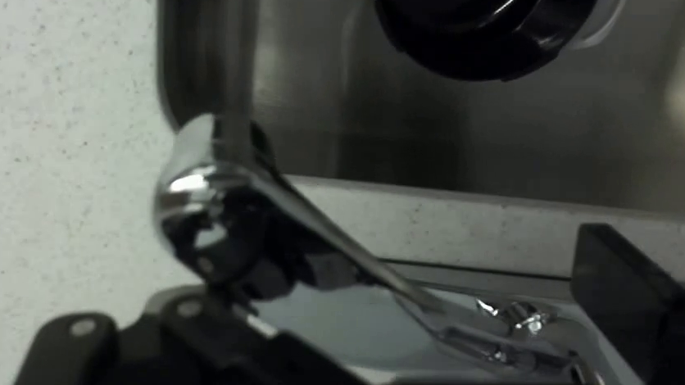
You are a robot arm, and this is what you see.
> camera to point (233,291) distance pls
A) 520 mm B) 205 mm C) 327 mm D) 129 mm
D
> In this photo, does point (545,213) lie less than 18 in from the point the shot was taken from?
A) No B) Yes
B
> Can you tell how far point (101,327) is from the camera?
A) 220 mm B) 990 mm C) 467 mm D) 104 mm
D
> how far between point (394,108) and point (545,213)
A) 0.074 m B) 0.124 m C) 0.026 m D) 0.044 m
B
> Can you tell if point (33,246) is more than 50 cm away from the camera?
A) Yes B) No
B
